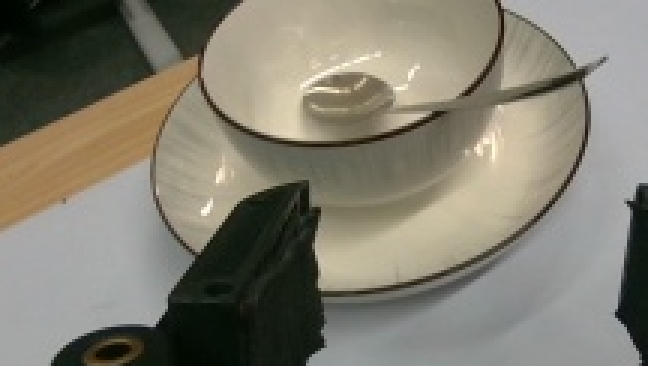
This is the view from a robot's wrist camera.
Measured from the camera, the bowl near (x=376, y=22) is 0.284 meters away.
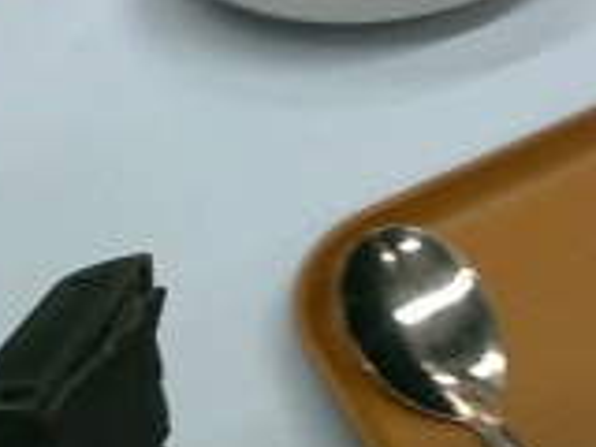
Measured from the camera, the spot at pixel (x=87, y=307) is 0.090 meters away.
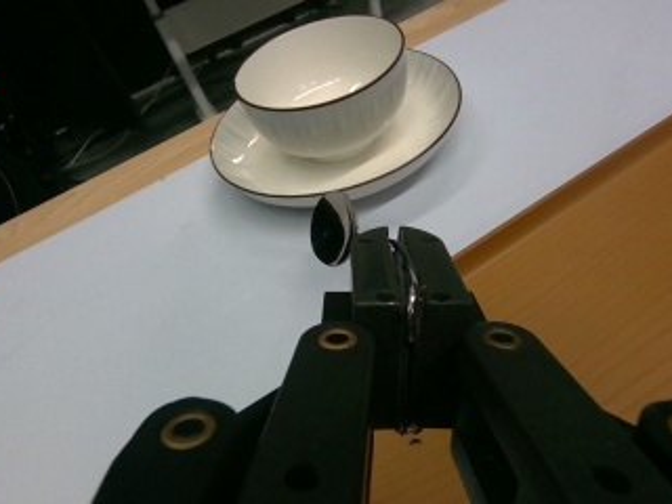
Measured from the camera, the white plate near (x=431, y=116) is 0.325 meters away.
